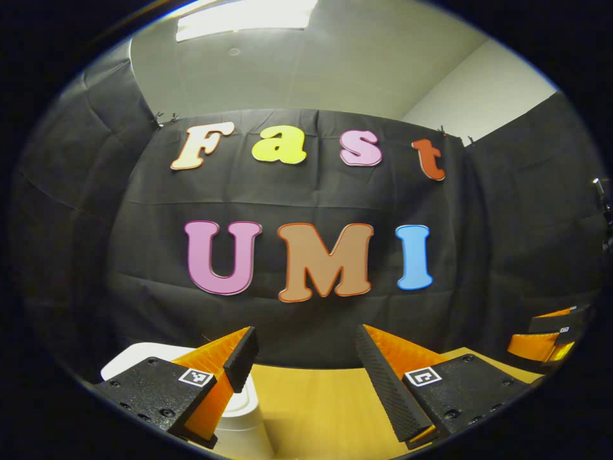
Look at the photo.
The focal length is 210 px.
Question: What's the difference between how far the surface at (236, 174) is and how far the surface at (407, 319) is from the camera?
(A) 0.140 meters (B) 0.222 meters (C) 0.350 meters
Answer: (A)

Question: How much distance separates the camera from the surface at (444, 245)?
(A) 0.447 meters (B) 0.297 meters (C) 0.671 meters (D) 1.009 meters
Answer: (C)

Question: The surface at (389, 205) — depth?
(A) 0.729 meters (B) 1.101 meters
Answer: (A)

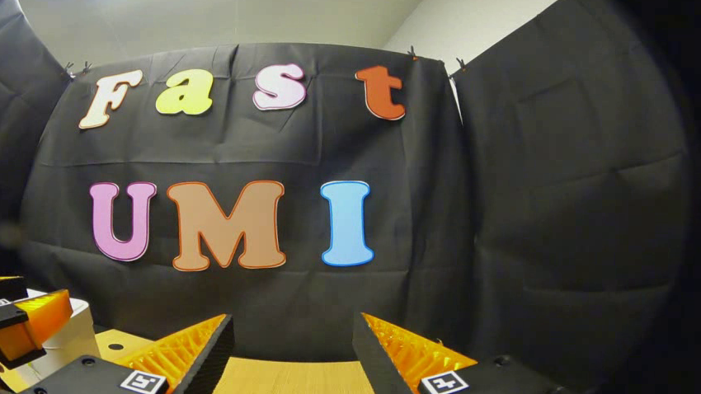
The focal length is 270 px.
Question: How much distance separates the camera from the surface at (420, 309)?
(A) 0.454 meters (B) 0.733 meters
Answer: (B)

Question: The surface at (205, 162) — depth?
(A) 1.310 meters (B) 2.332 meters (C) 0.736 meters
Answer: (C)

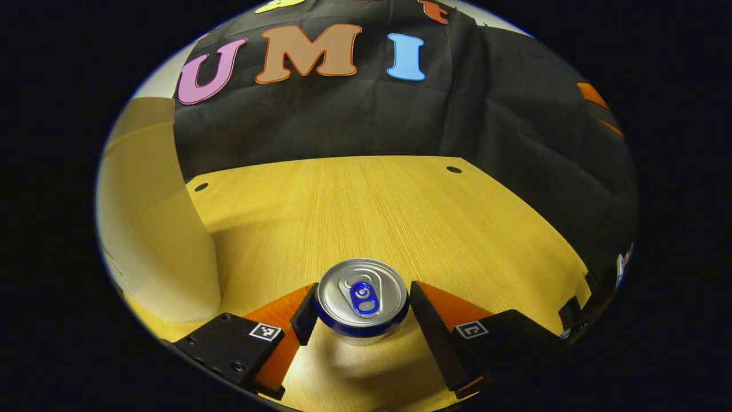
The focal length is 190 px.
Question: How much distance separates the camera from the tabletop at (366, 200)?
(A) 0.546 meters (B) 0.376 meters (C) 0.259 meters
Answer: (B)

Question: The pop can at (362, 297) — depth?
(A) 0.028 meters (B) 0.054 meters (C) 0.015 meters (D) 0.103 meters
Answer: (D)

